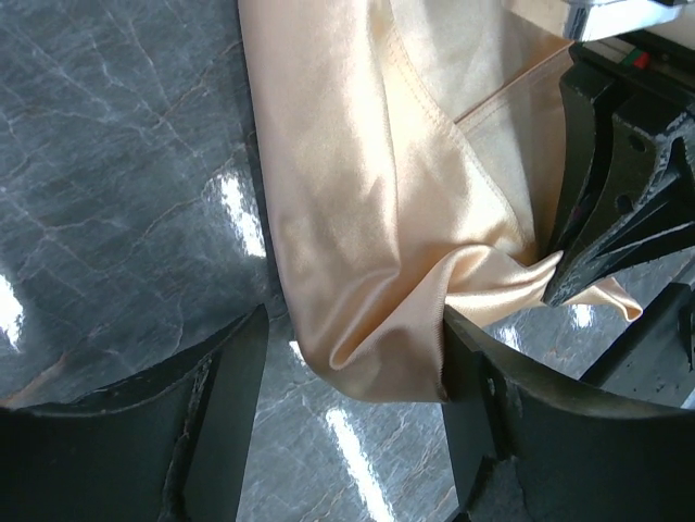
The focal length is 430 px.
### How far do the arm's fingertips sit from the cloth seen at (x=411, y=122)?
~8.4cm

